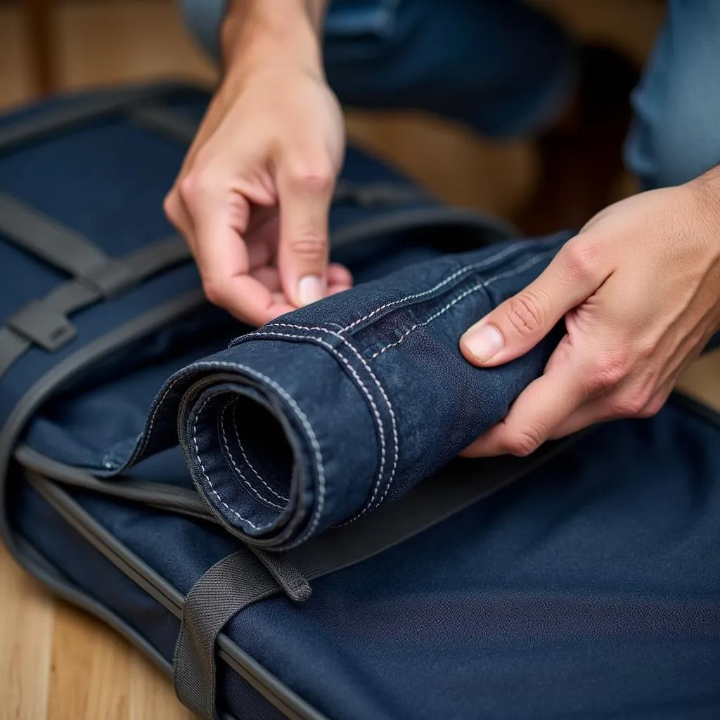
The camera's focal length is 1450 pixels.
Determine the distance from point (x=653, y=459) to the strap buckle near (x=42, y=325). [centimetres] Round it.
34 cm.

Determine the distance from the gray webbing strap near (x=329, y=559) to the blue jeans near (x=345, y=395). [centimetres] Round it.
11 cm.

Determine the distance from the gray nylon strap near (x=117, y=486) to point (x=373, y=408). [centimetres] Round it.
16 cm.

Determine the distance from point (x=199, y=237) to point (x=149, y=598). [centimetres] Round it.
19 cm.

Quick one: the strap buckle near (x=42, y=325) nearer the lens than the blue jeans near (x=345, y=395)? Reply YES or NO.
NO.

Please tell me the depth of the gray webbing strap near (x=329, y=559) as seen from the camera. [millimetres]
694 mm.

